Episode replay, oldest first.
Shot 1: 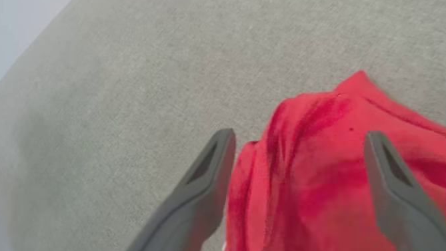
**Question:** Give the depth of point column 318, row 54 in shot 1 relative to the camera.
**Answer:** 23.6 centimeters from the camera.

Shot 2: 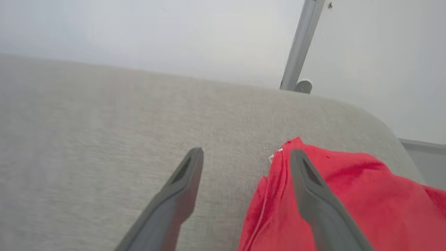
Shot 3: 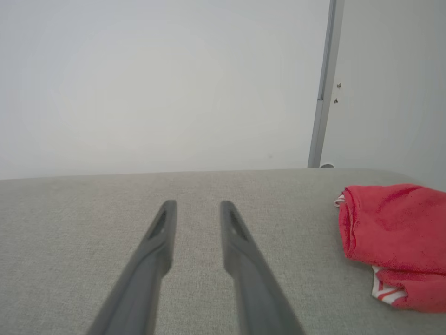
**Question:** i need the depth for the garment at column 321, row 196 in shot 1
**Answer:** I'd estimate 15.2 centimeters.

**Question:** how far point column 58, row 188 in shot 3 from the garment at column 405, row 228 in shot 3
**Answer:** 54.8 centimeters or so.

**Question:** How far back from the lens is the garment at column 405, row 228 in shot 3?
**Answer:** Somewhere near 26.5 centimeters.

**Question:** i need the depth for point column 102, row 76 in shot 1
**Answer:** 37.5 centimeters.

